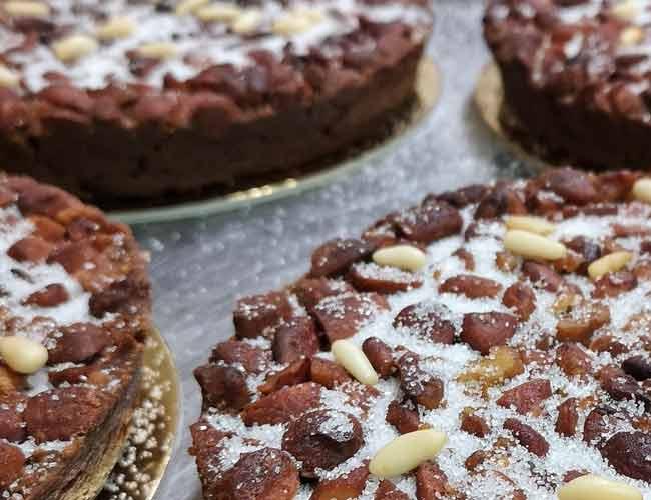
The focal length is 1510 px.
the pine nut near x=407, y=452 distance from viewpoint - 0.274 m
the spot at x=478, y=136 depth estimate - 0.426 m
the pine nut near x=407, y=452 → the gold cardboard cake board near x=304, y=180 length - 0.140 m
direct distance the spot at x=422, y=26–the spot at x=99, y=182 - 0.105 m
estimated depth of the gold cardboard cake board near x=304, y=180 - 0.401 m
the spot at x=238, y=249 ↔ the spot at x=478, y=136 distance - 0.083 m
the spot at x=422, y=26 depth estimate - 0.427 m
